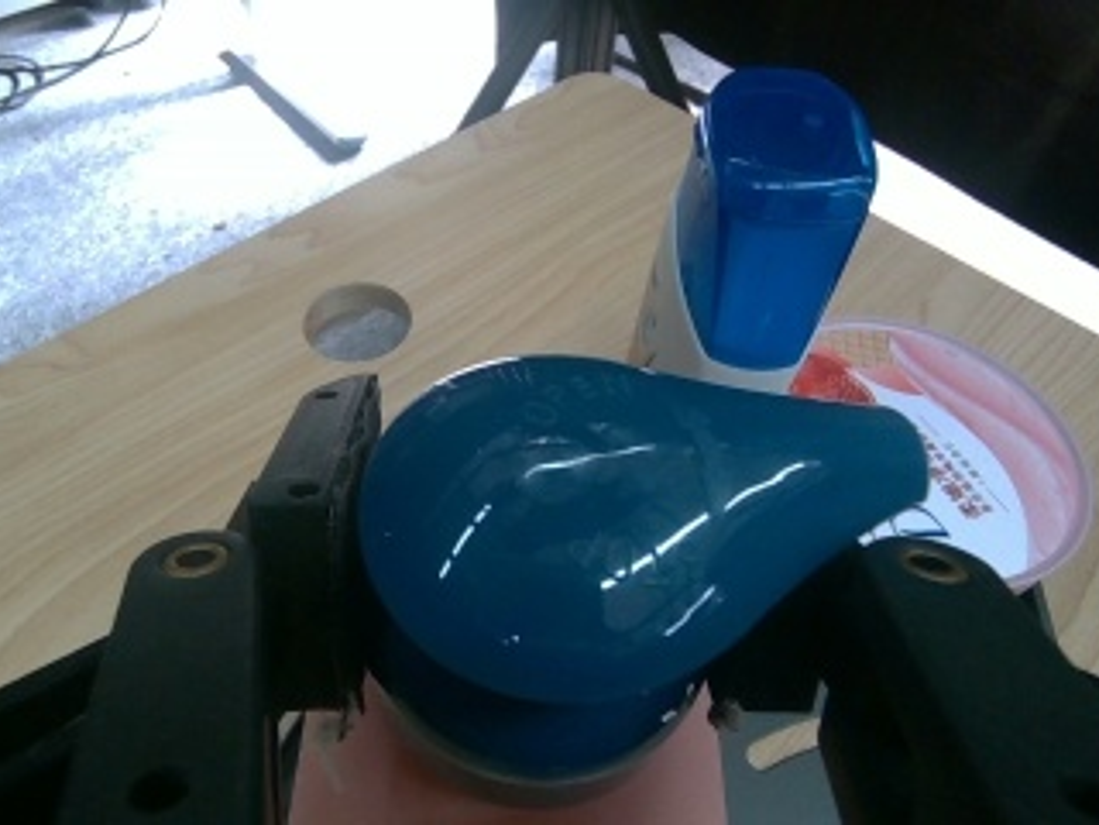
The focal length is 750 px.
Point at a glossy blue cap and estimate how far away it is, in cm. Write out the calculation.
Pixel: (602, 503)
Opposite edges: (360, 494), (807, 572)
Size in the image = √((807 - 360)² + (572 - 494)²) = 454 px
True size ≈ 4.6 cm
Distance = focal length · true size / size in the image = 750 · 4.6 / 454 = 7.6 cm
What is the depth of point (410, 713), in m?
0.082
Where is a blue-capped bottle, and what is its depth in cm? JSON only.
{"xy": [771, 204], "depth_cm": 13.6}
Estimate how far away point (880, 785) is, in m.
0.065
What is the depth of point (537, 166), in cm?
41.4
